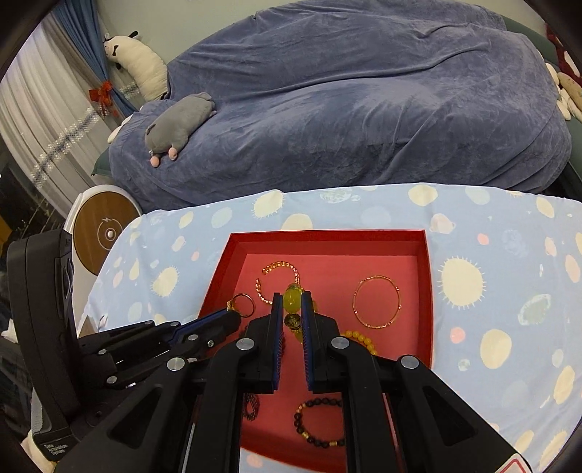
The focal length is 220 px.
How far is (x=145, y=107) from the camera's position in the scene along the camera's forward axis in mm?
1008

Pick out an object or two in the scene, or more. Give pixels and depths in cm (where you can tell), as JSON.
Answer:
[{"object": "thin gold bangle", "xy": [376, 301]}, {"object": "yellow bead bracelet", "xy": [291, 301]}, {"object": "dark bead bracelet", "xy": [320, 422]}, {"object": "red open box", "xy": [427, 276], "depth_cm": 18.6}]

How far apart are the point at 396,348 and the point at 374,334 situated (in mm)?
29

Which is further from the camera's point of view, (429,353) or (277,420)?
(277,420)

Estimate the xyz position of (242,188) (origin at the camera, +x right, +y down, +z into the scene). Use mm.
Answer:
(-198, -224, 867)

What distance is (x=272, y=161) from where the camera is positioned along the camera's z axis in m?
0.75

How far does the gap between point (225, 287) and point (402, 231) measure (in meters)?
0.22

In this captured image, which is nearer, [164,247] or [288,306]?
[288,306]

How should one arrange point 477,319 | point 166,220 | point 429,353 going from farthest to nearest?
point 166,220 → point 477,319 → point 429,353

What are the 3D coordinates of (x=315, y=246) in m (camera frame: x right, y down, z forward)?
(0.028, 0.002, 0.275)

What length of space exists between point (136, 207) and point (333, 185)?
106.0cm

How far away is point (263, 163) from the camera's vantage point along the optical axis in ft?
2.51

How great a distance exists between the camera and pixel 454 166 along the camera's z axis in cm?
59.1

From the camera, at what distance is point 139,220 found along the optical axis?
0.54 meters

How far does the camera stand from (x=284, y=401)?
19.7 cm

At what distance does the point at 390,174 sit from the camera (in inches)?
27.52

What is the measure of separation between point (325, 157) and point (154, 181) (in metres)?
0.82

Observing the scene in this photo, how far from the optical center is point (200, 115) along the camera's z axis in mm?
920
